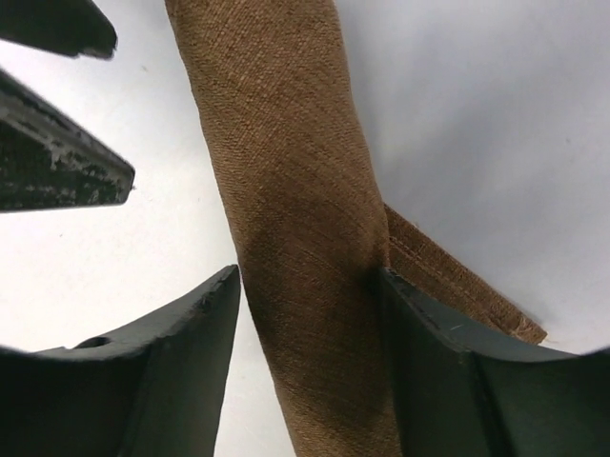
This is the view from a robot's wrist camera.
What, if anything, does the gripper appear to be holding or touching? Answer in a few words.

The folded brown fabric

Depth estimate for pixel (498, 283), please. Round it.

16 cm.

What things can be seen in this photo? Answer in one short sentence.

A long strip of folded brown fabric, a plain white surface and several dark gripper parts are in view.

What's the distance from my viewpoint to pixel (126, 30)? Round it.

17 cm.

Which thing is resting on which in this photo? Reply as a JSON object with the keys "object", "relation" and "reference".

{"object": "brown fabric", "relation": "on", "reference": "white surface"}

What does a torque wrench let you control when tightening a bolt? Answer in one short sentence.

It lets you control how much turning force is applied to the bolt.

Tell me which of pixel (172, 270) and the point at (295, 190) sits nearer to the lens.

The point at (295, 190).

